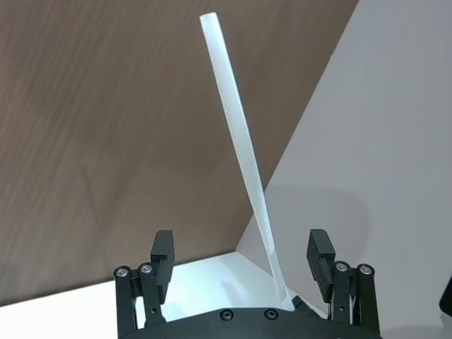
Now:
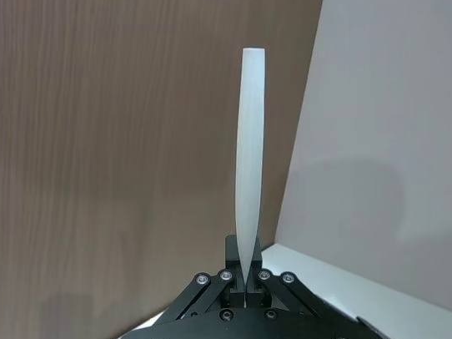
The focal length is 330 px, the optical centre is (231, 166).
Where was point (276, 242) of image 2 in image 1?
[236, 250]
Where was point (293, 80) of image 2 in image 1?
[297, 99]
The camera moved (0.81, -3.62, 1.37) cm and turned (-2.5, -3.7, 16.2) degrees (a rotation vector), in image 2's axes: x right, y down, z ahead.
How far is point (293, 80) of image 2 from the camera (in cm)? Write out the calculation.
Same point in image 1: (297, 99)
Lens distortion: small
Corrected for the turn = (297, 99) rotated by (2.5, 3.7, -16.2) degrees = (296, 64)
Disparity in y = 64 - 80 = -16 px
Pixels from centre = 64 - 166 = -102 px
Depth = (focal length × move down - pixels from centre × move ahead) / disparity = (330 × (-3.62) - (-102) × 1.37) / (-16) = (-1194.6 - (-139.74)) / (-16) = -1054.86 / (-16) = 65.9 cm
